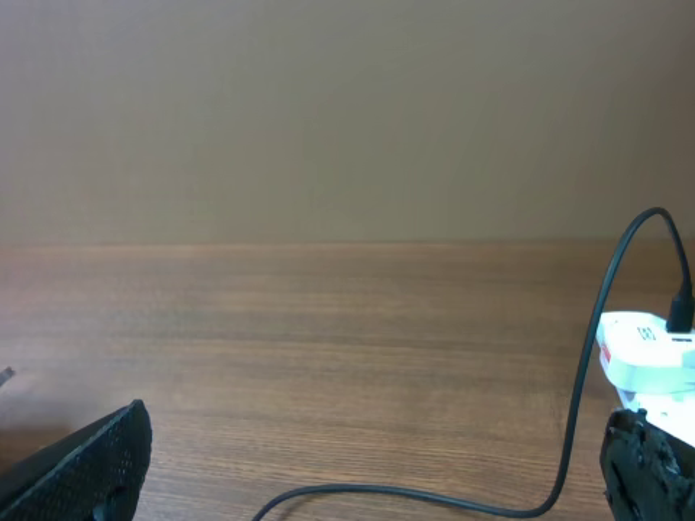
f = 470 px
[request] From the camera, how far is point (310, 34)?
[reply] About 541 millimetres.
[request] Could you tell me how far apart point (478, 277) and point (506, 149) really are?
[reply] About 160 millimetres.
[request] Tell me how far into the scene point (506, 149) sits, measured from the camera.
[reply] About 552 millimetres.
[request] How much farther away does point (478, 277) sit than point (278, 358)?
[reply] About 95 millimetres.
[request] Depth of point (681, 149) minus depth of point (565, 424)?
[reply] About 192 millimetres.
